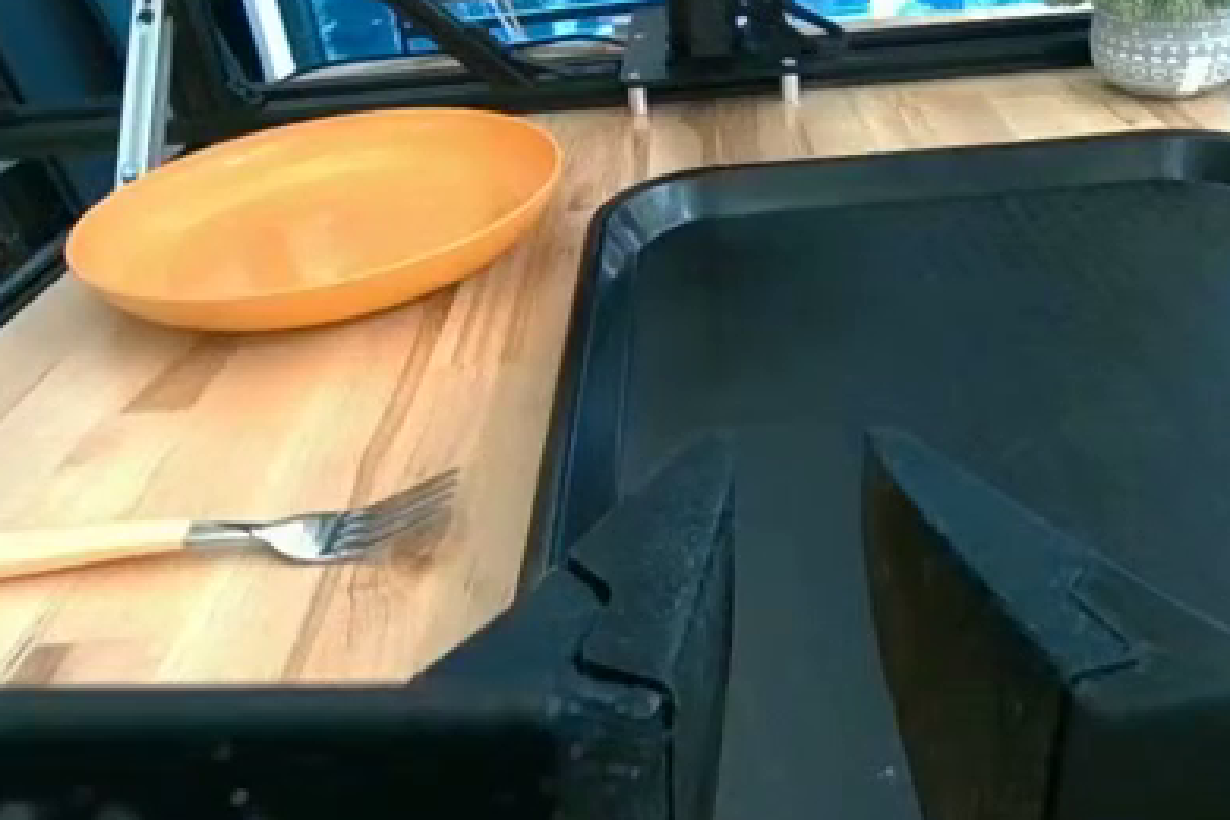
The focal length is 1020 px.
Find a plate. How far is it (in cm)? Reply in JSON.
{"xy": [307, 225], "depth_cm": 57.7}
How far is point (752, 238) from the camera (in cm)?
51.6
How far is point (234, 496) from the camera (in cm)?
36.9
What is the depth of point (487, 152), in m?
0.60
